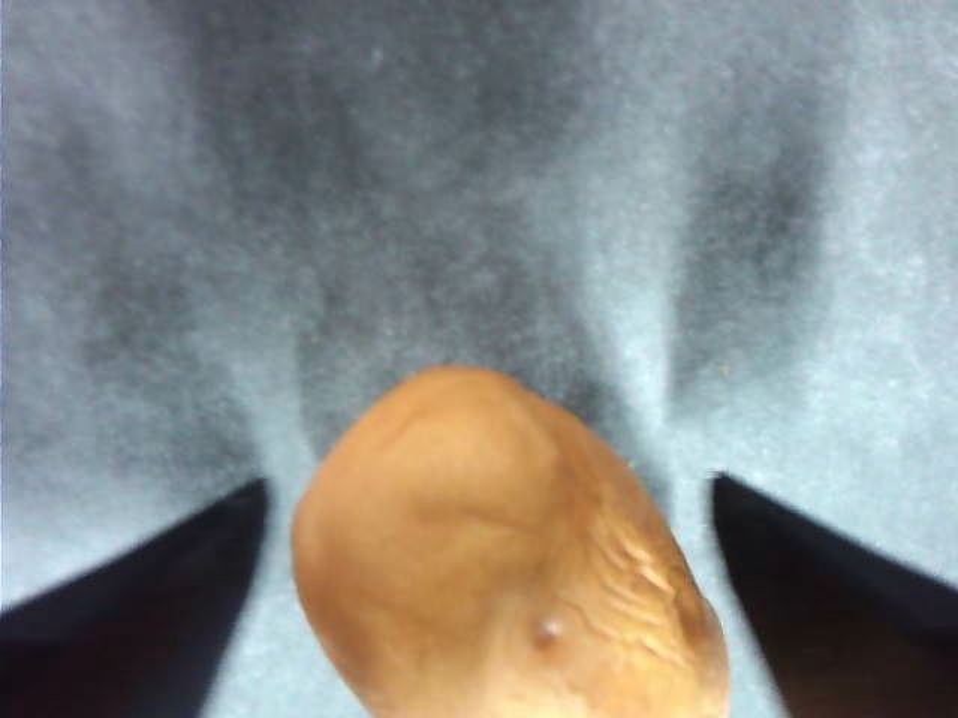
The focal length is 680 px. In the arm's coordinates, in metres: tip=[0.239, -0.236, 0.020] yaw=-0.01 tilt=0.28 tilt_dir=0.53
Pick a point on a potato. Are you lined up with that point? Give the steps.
Potato: at (502, 561)
Spot straight below the gripper: (489, 497)
Gap right in the image ≈ -0.007 m
Gap up in the image ≈ 0.007 m, after correcting for the viewing angle (in raw pixels, the point is below the landing spot)
Image right, in the arm's axes = (cos(yaw), sin(yaw)) = (cos(-0.01), sin(-0.01)) = (1.000, -0.010)
Image up, in the arm's axes = (-sin(yaw), cos(yaw)) = (0.010, 1.000)
Move = gap right × image right + gap up × image up = -0.007 × (1.000, -0.010) + 0.007 × (0.010, 1.000) = (-0.007, 0.007) m
Target = tip + move = (0.239, -0.236) + (-0.007, 0.007) = (0.232, -0.229) m
Length of the move = √((-0.007)² + 0.007²) = 0.010 m
Lined up (within 0.02 m)? 0.010 < 0.02, so yes
